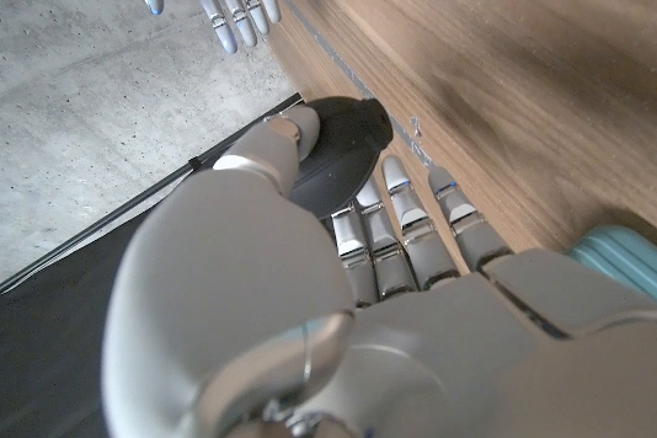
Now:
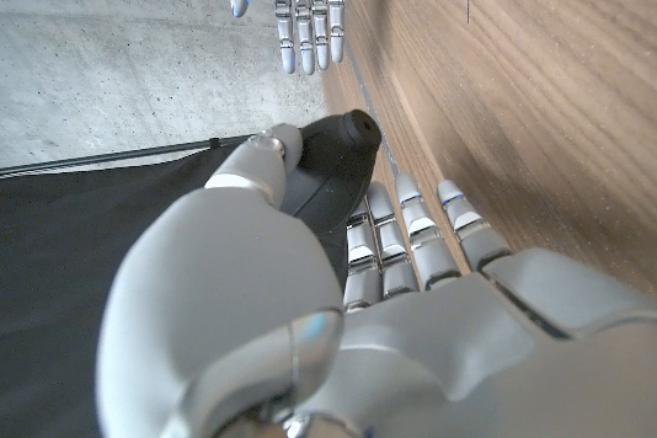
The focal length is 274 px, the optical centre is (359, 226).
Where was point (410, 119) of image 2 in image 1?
[383, 49]
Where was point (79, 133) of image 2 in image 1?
[68, 209]
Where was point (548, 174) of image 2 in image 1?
[571, 42]
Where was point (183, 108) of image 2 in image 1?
[151, 142]
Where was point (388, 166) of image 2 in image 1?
hidden
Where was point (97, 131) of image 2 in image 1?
[83, 199]
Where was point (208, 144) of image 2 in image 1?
[190, 166]
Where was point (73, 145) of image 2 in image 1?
[69, 223]
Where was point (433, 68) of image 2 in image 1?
out of view
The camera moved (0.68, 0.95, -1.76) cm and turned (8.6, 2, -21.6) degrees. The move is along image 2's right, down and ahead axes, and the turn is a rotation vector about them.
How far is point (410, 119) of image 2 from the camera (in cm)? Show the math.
Same point in image 1: (383, 49)
Lens distortion: small, but non-square pixels can throw off triangulation
Depth: about 33.4 cm
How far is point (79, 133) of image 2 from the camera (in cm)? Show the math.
Same point in image 1: (68, 209)
Lens distortion: small, but non-square pixels can throw off triangulation
Depth: about 79.4 cm
